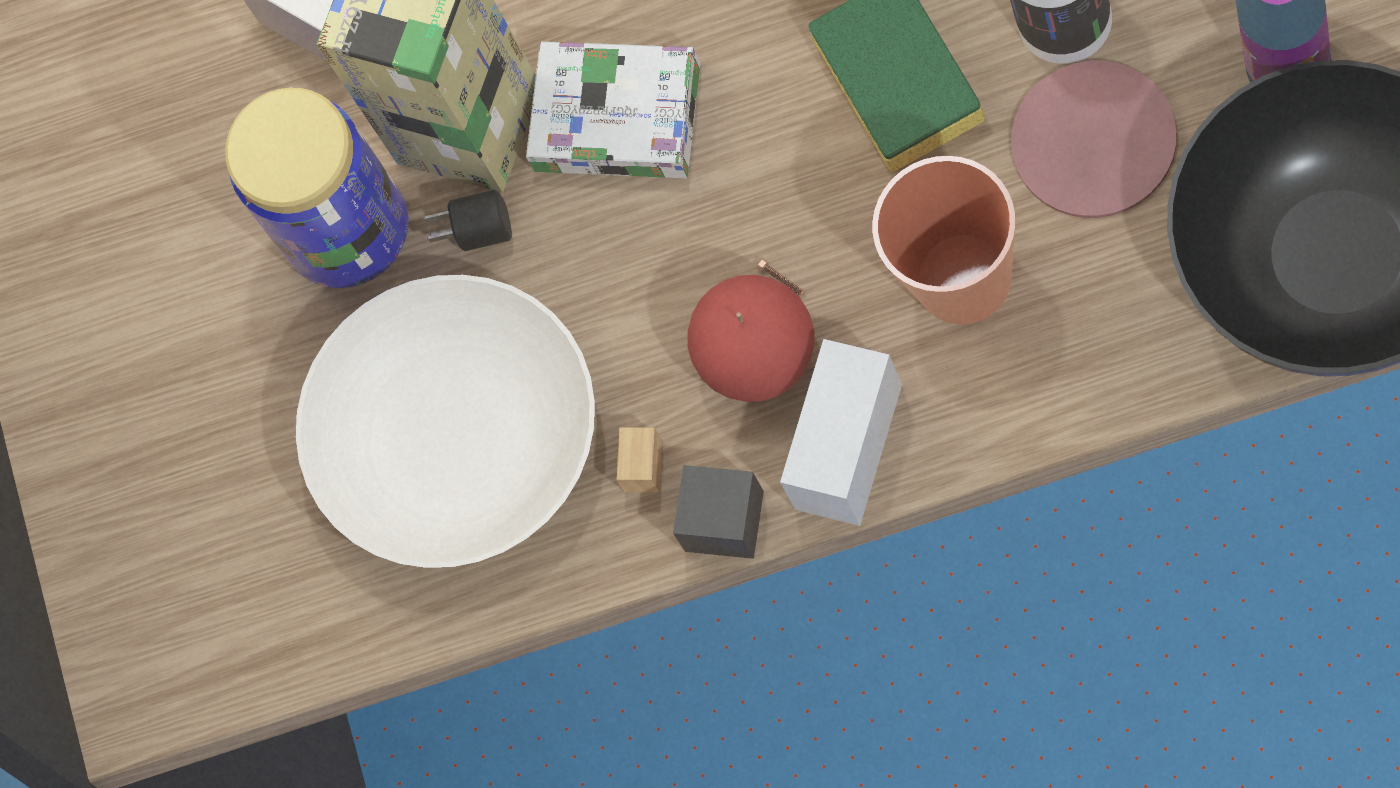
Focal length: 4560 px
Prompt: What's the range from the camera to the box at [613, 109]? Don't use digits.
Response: two hundred sixty-four centimetres

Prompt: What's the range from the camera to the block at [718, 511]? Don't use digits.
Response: two hundred fifty-four centimetres

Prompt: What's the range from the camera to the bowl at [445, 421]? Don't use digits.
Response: two hundred sixty-two centimetres

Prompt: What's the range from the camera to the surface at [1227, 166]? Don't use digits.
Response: two hundred fifty-six centimetres

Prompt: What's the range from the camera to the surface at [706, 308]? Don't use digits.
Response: two hundred fifty-six centimetres

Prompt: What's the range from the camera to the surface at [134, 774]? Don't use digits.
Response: two hundred sixty-one centimetres

